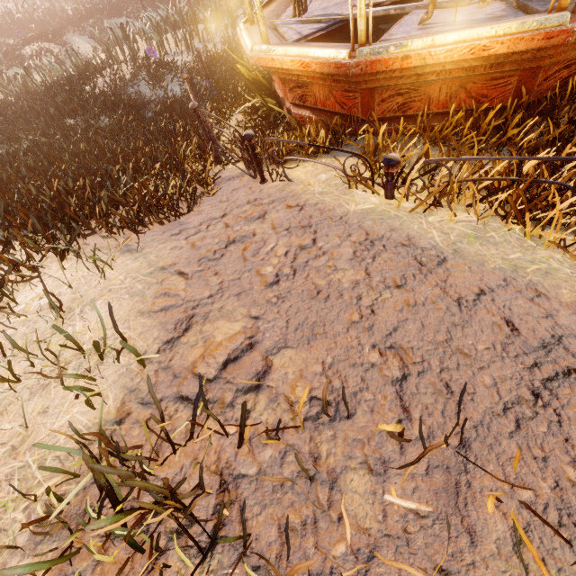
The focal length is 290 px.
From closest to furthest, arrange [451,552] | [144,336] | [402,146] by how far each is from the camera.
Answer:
[451,552] < [144,336] < [402,146]

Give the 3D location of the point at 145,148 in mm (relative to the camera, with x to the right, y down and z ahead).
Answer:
(-2968, -2912, 5992)

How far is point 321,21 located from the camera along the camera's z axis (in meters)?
5.09

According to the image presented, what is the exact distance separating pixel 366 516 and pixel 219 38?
51.1ft

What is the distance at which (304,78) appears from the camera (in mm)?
4445

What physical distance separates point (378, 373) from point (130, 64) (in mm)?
11306

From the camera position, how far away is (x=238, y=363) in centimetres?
187

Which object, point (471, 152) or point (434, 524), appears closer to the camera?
point (434, 524)

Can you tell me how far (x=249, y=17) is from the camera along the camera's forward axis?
5.67 metres

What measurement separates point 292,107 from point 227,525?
6.01 m

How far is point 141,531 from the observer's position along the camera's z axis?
119 centimetres

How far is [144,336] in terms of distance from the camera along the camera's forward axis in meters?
2.14

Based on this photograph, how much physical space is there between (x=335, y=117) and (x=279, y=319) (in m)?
3.88

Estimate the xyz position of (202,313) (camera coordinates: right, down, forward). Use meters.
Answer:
(-0.67, 0.20, 2.25)

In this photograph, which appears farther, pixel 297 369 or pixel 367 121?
pixel 367 121

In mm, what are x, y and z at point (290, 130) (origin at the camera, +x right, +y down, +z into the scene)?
(43, -2993, 5457)

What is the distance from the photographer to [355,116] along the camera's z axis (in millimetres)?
4363

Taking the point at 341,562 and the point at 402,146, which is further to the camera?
the point at 402,146

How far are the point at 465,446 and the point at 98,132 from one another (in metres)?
9.37

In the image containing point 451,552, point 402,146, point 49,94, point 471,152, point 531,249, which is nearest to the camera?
point 451,552

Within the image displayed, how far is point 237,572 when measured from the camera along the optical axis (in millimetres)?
1182

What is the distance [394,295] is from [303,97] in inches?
175

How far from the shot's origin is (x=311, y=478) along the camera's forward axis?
1369mm
